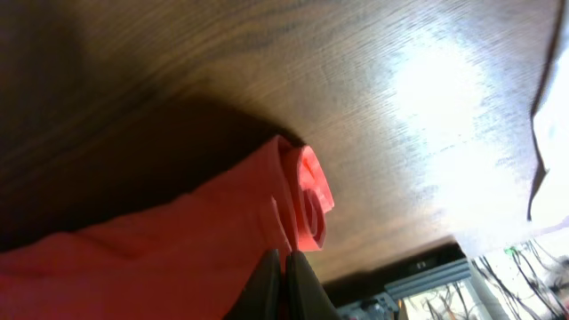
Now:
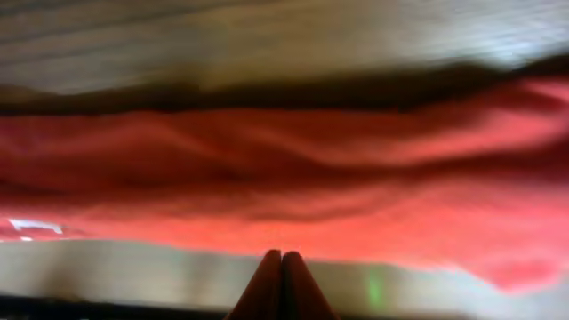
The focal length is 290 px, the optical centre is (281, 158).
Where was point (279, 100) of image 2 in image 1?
[123, 191]
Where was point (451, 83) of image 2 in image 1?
[192, 155]
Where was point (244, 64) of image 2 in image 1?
[94, 182]
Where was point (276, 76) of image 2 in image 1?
[113, 181]
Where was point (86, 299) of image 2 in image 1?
out of view
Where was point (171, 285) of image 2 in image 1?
out of view
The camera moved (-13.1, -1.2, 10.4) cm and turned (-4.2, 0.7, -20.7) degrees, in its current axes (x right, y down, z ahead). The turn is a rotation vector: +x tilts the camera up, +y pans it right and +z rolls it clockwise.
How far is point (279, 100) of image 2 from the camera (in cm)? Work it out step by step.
In image 1: (123, 191)
Lens distortion: small
With the camera's turn undone = (123, 191) rotated by (4.2, -0.7, 20.7) degrees = (121, 111)
Disparity in x = 121 − 279 = -158 px
Pixels from centre = 121 − 281 = -160 px
Depth = (focal length × move right − pixels from centre × move ahead) / disparity = (290 × (-13.1) − (-160) × 10.4) / (-158) = (-3799 − (-1664)) / (-158) = -2135 / (-158) = 13.5 cm
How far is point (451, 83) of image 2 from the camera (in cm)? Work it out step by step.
In image 1: (192, 155)
Lens distortion: small
With the camera's turn undone = (192, 155) rotated by (4.2, -0.7, 20.7) degrees = (198, 102)
Disparity in x = 198 − 451 = -253 px
Pixels from centre = 198 − 281 = -83 px
Depth = (focal length × move right − pixels from centre × move ahead) / disparity = (290 × (-13.1) − (-83) × 10.4) / (-253) = (-3799 − (-863.2)) / (-253) = -2935.8 / (-253) = 11.6 cm
